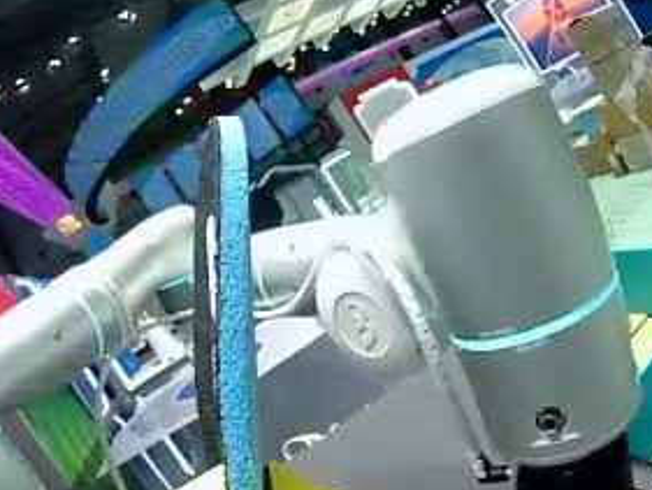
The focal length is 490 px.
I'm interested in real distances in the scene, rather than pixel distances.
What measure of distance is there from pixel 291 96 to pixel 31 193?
194.71 inches

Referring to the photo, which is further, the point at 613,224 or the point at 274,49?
the point at 274,49

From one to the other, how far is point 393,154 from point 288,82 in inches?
351.11

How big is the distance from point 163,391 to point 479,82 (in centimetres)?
704.2

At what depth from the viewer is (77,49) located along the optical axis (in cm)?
696.8

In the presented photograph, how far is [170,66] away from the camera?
299.36 inches

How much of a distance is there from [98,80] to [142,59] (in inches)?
36.67

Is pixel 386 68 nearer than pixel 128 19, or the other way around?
pixel 128 19

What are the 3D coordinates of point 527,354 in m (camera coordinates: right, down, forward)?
(0.092, 0.046, 0.204)

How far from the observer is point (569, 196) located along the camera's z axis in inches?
7.68

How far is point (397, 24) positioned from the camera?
29.232 feet

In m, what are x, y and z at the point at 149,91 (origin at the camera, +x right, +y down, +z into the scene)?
(-2.870, -2.631, 7.632)

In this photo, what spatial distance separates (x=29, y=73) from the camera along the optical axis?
21.958ft

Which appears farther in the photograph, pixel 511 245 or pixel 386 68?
pixel 386 68

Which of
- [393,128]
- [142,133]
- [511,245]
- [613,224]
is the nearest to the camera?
[511,245]

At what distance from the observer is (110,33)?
23.245 ft

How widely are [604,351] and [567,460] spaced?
59 mm

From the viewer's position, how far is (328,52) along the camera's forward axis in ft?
29.025

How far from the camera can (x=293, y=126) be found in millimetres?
8609

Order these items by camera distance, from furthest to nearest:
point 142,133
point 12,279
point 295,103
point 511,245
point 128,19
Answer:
point 295,103, point 142,133, point 128,19, point 12,279, point 511,245

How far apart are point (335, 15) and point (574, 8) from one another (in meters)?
4.347

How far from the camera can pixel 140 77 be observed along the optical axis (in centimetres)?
759.6

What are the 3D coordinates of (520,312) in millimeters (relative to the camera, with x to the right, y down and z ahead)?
(85, 27, 201)
